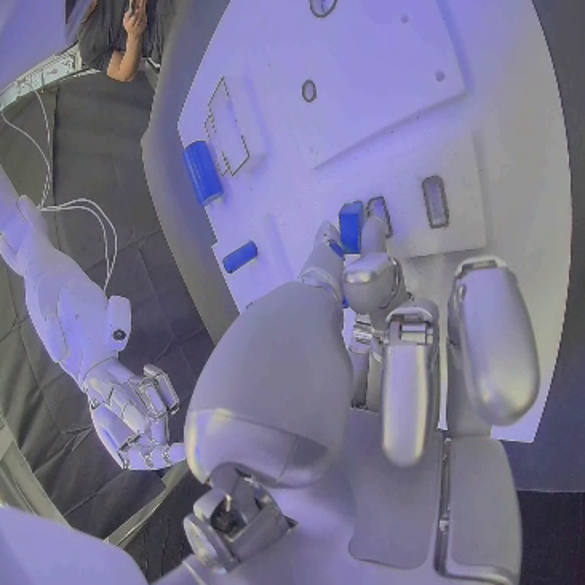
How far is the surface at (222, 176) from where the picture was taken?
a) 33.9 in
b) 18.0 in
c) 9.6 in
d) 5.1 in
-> c) 9.6 in
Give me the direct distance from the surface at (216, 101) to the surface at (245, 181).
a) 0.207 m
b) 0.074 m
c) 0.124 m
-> b) 0.074 m
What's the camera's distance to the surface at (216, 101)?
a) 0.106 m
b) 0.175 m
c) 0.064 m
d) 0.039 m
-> b) 0.175 m
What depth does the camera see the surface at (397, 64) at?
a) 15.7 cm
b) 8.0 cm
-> b) 8.0 cm
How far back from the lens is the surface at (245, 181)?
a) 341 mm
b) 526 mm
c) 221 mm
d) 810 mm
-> c) 221 mm
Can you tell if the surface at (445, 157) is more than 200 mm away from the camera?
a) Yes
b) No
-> b) No
